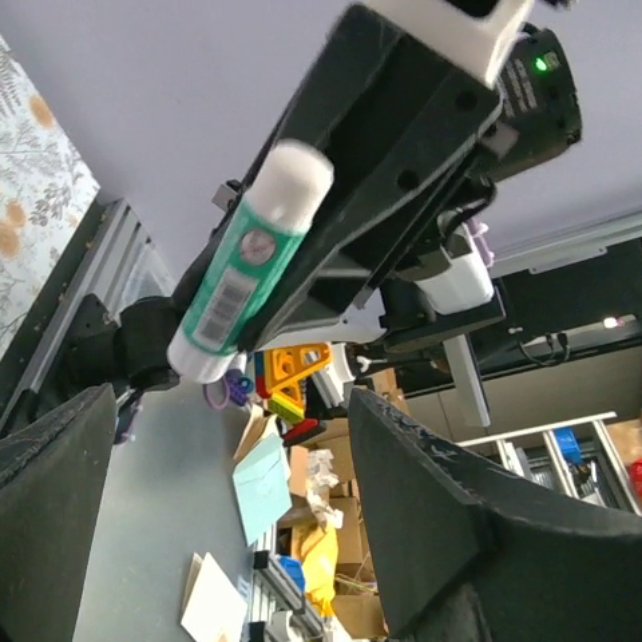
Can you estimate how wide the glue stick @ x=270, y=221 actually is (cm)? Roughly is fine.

2

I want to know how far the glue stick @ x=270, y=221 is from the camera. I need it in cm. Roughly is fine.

15

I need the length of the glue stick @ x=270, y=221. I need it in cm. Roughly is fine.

8

